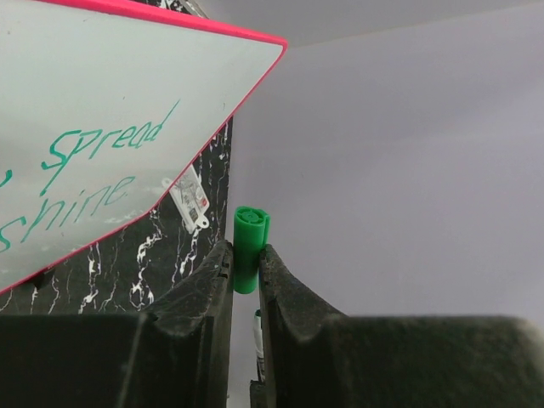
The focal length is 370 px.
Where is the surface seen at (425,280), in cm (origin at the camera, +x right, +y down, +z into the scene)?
(25.7, 13.0, 63.0)

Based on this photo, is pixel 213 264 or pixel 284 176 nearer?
pixel 213 264

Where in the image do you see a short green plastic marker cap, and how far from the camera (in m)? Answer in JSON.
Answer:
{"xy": [249, 224], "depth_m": 0.129}

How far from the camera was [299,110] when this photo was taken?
0.783 meters

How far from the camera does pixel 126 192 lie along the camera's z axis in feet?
1.183

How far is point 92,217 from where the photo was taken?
34.6cm

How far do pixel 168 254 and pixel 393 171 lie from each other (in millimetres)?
427

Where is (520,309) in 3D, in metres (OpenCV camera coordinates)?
(0.376, 0.161, 0.571)

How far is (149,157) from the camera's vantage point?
0.333m

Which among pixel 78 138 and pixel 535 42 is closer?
pixel 78 138

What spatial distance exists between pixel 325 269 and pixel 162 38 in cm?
56.3

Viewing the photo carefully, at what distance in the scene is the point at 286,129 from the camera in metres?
0.784

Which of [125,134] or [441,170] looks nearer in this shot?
[125,134]

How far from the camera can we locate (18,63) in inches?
5.34

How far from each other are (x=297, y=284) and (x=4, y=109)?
14.5 cm

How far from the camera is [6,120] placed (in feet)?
0.508

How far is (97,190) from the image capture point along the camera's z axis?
30.0cm

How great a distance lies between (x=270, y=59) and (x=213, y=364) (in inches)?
14.16
